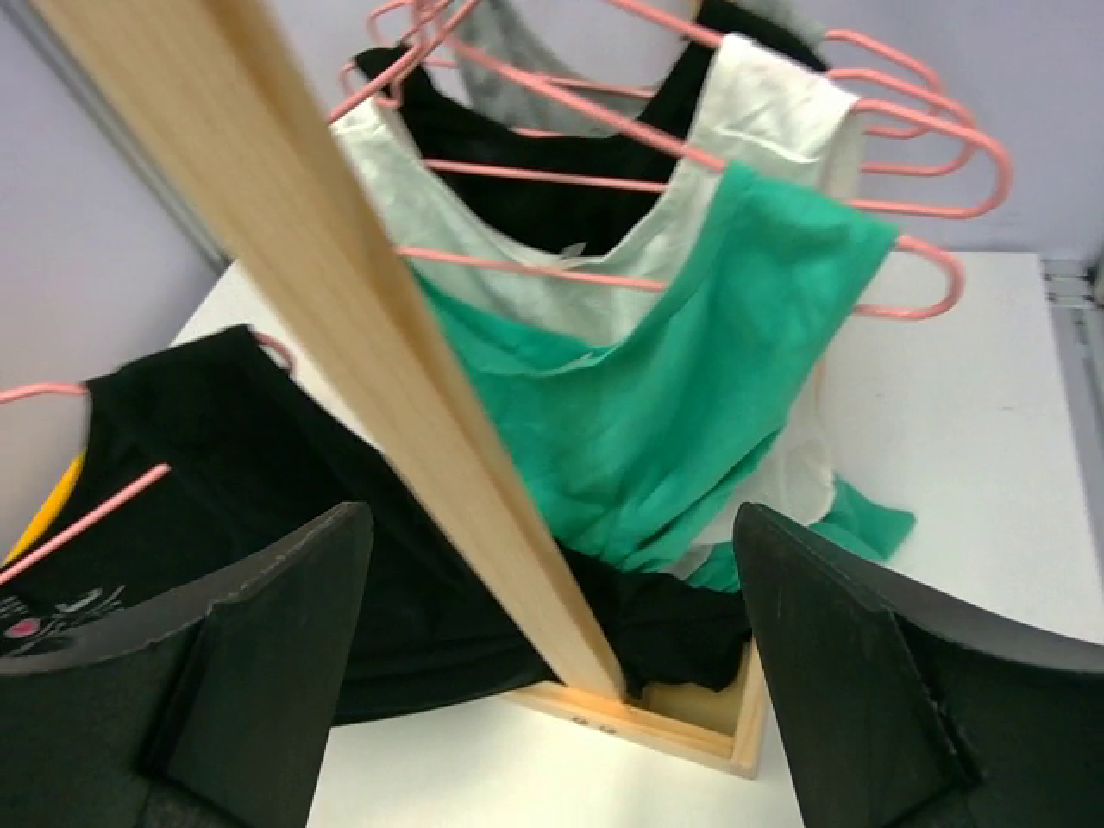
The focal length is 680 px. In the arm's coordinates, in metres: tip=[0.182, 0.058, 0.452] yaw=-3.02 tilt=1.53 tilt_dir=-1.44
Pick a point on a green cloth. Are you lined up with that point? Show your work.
Green cloth: at (630, 435)
Spot straight below the gripper: (690, 809)
Error right in the picture ≈ 0.003 m
Error up in the picture ≈ 0.152 m
Picture right, in the arm's axes = (cos(yaw), sin(yaw)) = (cos(-3.02), sin(-3.02)) = (-0.993, -0.121)
Picture up, in the arm's axes = (-sin(yaw), cos(yaw)) = (0.121, -0.993)
Move = error right × picture right + error up × picture up = 0.003 × (-0.993, -0.121) + 0.152 × (0.121, -0.993) = (0.015, -0.151) m
New position = tip + move = (0.182, 0.058) + (0.015, -0.151) = (0.197, -0.093) m
Distance to move = √(0.015² + (-0.151)²) = 0.152 m
Lined up (within 0.02 m)? 0.152 ≥ 0.02, so no
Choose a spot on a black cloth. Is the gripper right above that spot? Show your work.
Black cloth: at (549, 216)
Spot straight below the gripper: (690, 809)
Error right in the picture ≈ -0.030 m
Error up in the picture ≈ 0.285 m
Picture right, in the arm's axes = (cos(yaw), sin(yaw)) = (cos(-3.02), sin(-3.02)) = (-0.993, -0.121)
Picture up, in the arm's axes = (-sin(yaw), cos(yaw)) = (0.121, -0.993)
Move = error right × picture right + error up × picture up = -0.030 × (-0.993, -0.121) + 0.285 × (0.121, -0.993) = (0.064, -0.279) m
New position = tip + move = (0.182, 0.058) + (0.064, -0.279) = (0.246, -0.221) m
Distance to move = √(0.064² + (-0.279)²) = 0.286 m
Lined up (within 0.02 m)? 0.286 ≥ 0.02, so no
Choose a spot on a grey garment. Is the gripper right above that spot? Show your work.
Grey garment: at (495, 30)
Spot straight below the gripper: (690, 809)
Error right in the picture ≈ -0.044 m
Error up in the picture ≈ 0.370 m
Picture right, in the arm's axes = (cos(yaw), sin(yaw)) = (cos(-3.02), sin(-3.02)) = (-0.993, -0.121)
Picture up, in the arm's axes = (-sin(yaw), cos(yaw)) = (0.121, -0.993)
Move = error right × picture right + error up × picture up = -0.044 × (-0.993, -0.121) + 0.370 × (0.121, -0.993) = (0.088, -0.362) m
New position = tip + move = (0.182, 0.058) + (0.088, -0.362) = (0.270, -0.304) m
Distance to move = √(0.088² + (-0.362)²) = 0.373 m
Lined up (within 0.02 m)? 0.373 ≥ 0.02, so no
